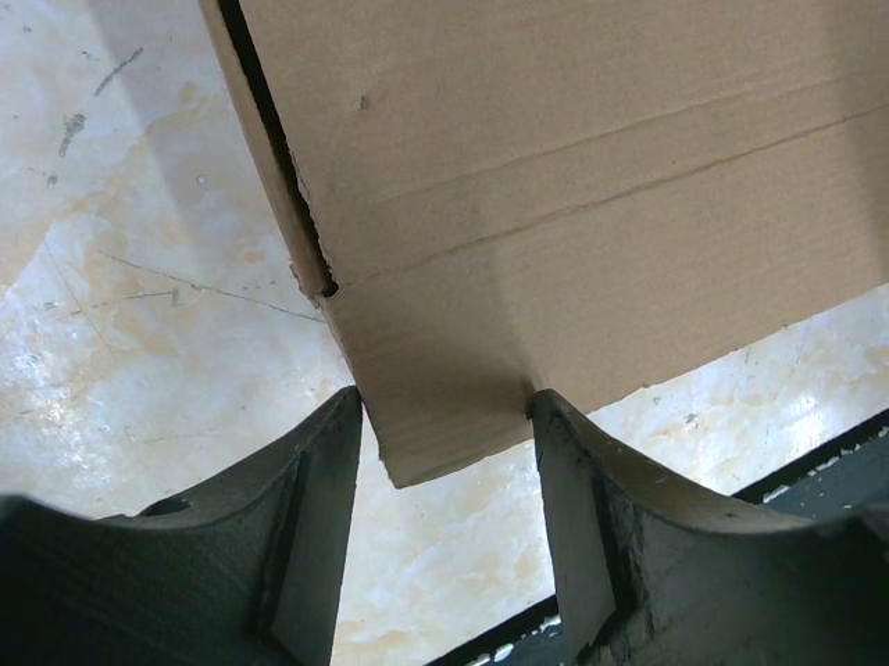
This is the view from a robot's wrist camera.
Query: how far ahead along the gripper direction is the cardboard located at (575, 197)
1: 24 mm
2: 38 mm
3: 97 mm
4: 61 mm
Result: 2: 38 mm
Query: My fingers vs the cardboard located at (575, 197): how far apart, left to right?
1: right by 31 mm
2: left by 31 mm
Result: 1: right by 31 mm
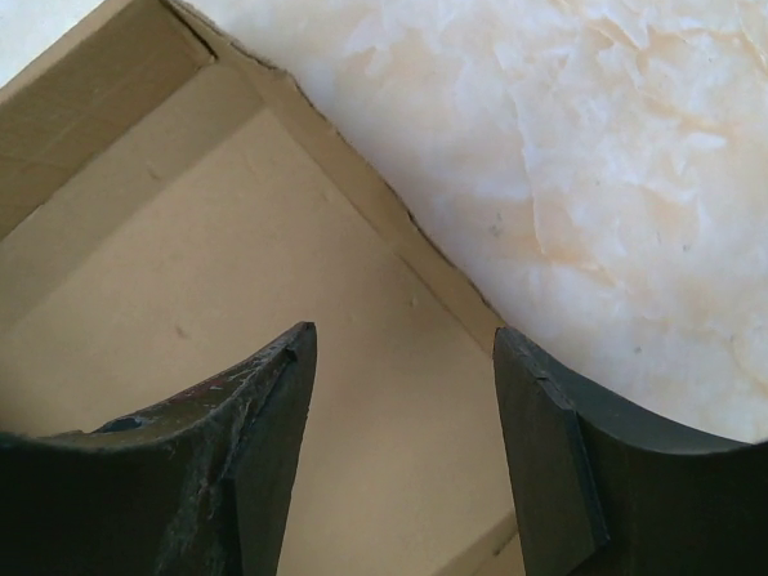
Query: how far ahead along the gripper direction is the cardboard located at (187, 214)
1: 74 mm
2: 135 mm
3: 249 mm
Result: 1: 74 mm
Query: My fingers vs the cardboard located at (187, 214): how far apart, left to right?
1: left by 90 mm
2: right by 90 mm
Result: 1: left by 90 mm
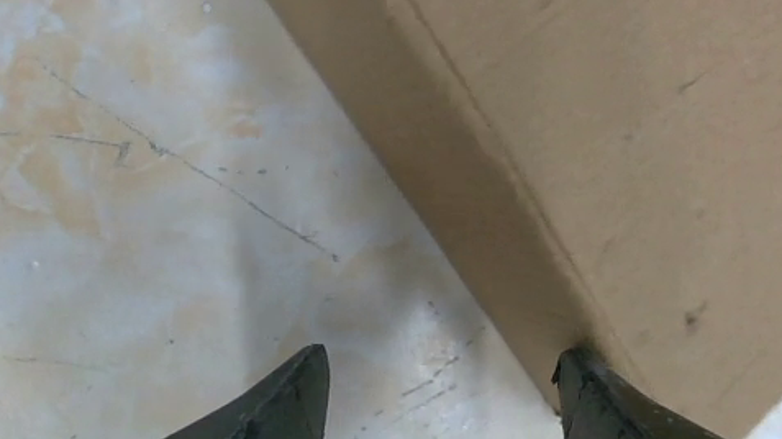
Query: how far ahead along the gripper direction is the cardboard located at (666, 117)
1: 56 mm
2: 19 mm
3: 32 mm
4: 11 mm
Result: 3: 32 mm
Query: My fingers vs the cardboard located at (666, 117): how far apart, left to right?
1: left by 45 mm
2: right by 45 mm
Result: 2: right by 45 mm
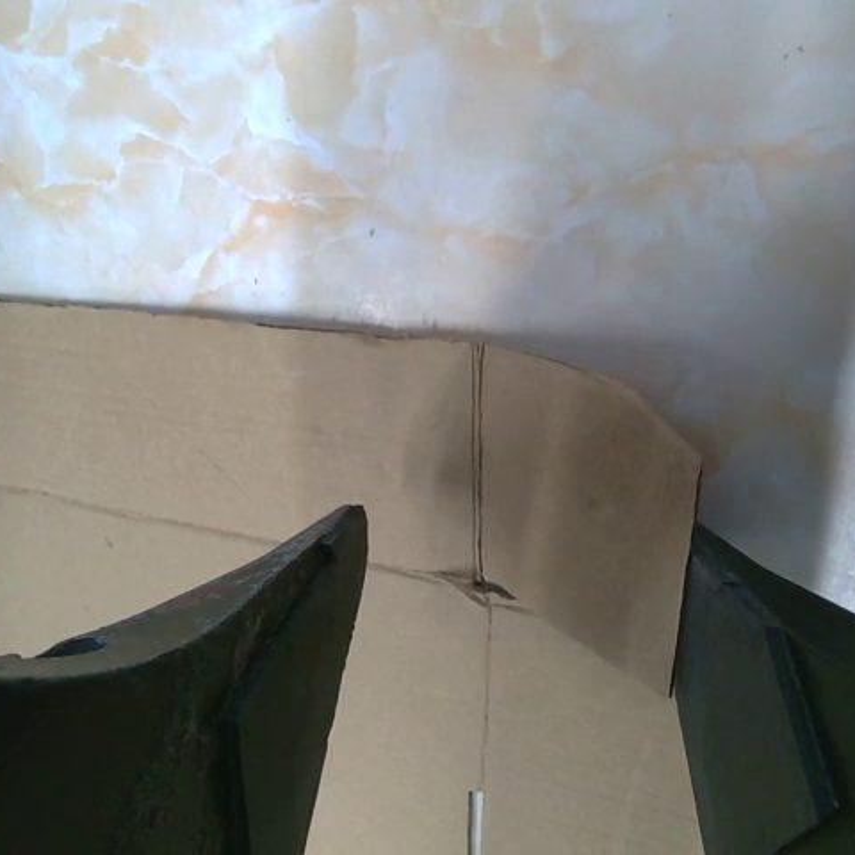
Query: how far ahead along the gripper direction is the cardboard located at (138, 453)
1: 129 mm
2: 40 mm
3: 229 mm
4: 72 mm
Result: 2: 40 mm
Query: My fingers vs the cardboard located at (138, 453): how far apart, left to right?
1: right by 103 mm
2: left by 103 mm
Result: 2: left by 103 mm
